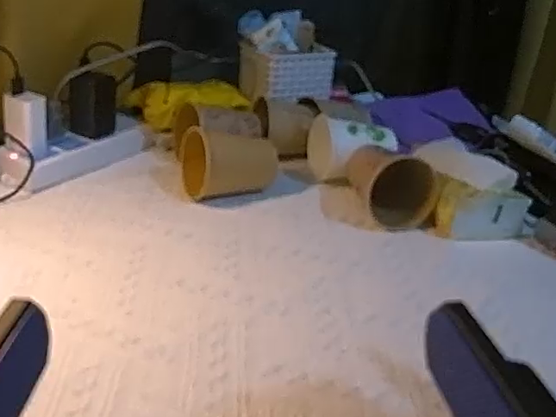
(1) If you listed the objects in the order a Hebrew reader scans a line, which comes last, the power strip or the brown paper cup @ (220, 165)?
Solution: the power strip
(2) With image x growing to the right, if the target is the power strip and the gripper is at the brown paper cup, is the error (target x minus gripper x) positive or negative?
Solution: negative
